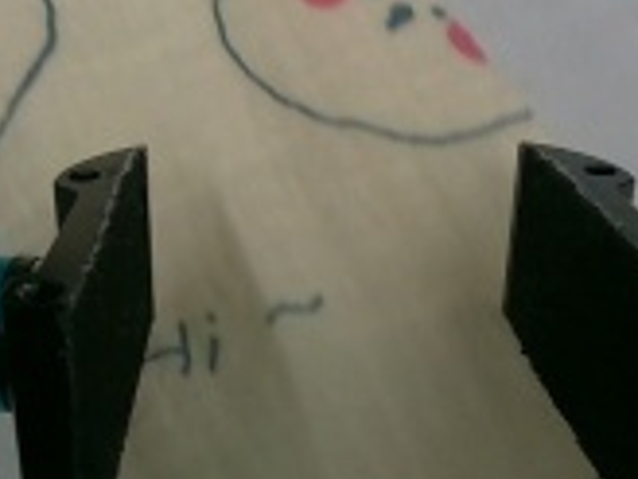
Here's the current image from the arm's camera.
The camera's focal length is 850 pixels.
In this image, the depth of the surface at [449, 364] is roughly 0.098 meters.
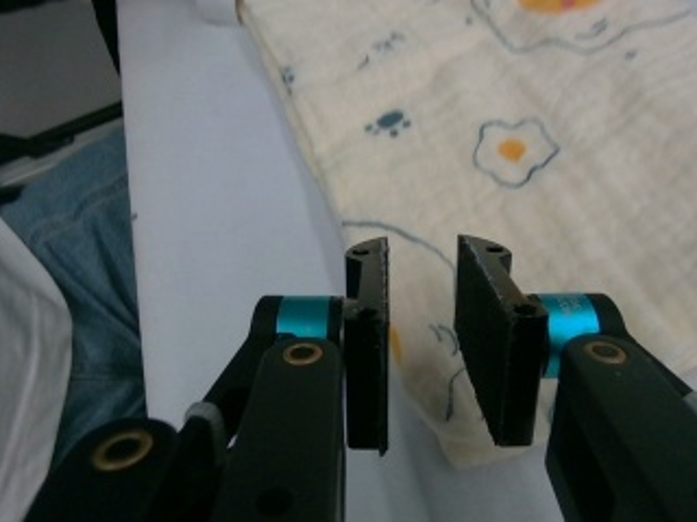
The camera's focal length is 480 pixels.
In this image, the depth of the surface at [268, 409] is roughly 0.059 meters.
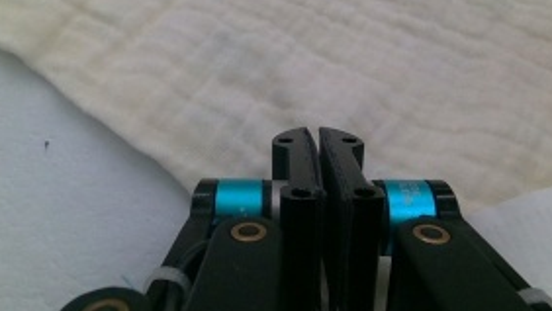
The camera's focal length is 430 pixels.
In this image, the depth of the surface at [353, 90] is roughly 0.132 meters.
